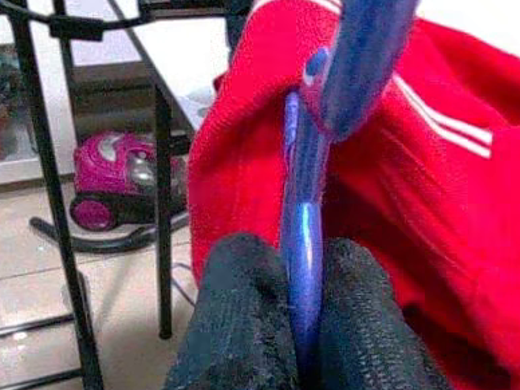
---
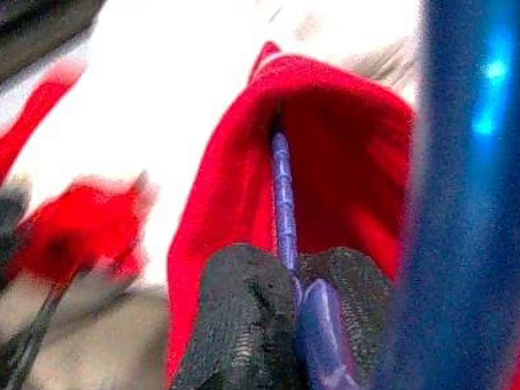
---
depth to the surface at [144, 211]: 453 millimetres.
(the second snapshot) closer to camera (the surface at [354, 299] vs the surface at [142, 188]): The surface at [354, 299].
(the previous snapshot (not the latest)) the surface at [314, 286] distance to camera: 77 millimetres.
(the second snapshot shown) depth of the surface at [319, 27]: 554 millimetres.
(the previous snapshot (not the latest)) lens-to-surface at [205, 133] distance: 133 millimetres.
